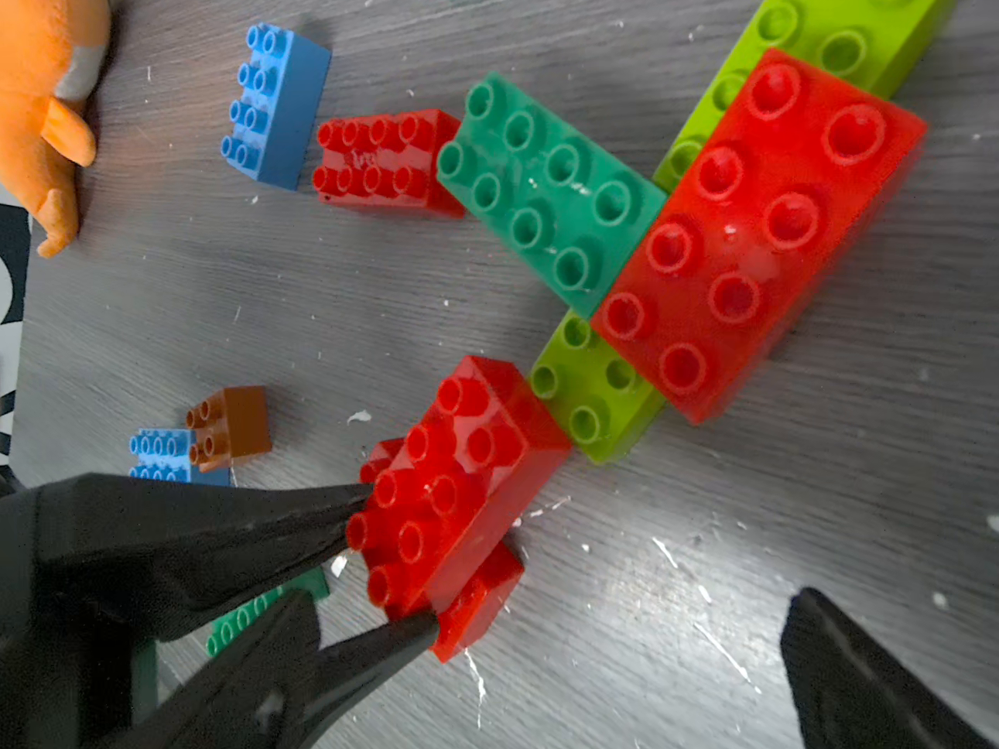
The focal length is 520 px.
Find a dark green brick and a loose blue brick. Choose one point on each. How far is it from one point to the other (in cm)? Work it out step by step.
Dark green brick: pixel (552, 186), depth ≈ 13.0 cm
Loose blue brick: pixel (273, 104), depth ≈ 23.6 cm
Offset across the image ≈ 14.1 cm
Depth offset = 23.6 − 13.0 = 10.6 cm
Total distance = √(offset across the image² + depth offset²) = √(14.1² + 10.6²) = 17.6 cm
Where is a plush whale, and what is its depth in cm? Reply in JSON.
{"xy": [4, 8], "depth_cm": 34.7}
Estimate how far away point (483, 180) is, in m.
0.139
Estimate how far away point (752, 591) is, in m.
0.133
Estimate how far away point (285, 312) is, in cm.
26.0
